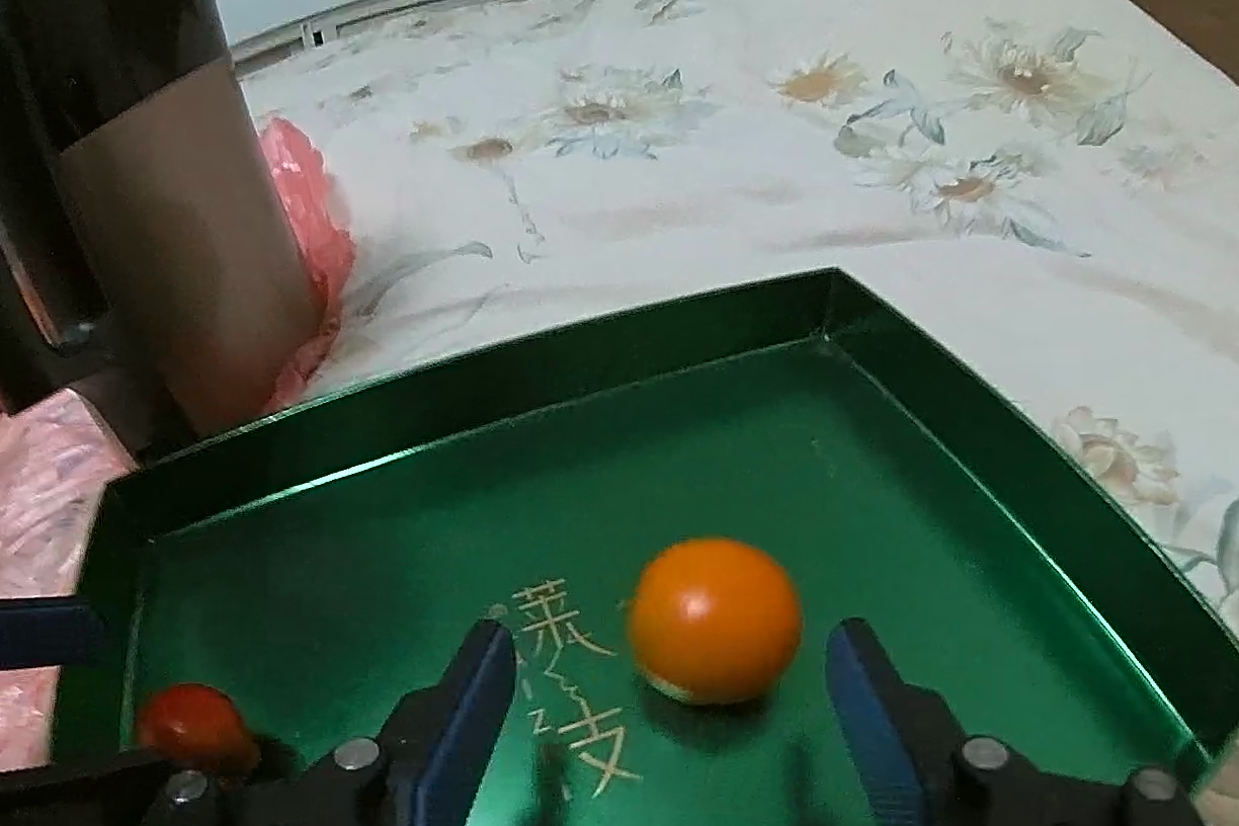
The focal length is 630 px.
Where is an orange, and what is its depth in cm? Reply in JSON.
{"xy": [714, 617], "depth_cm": 12.4}
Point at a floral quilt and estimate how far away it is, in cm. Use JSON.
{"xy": [1090, 178], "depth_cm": 33.6}
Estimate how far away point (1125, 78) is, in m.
0.35
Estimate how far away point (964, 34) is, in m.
0.43
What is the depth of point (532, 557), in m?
0.18
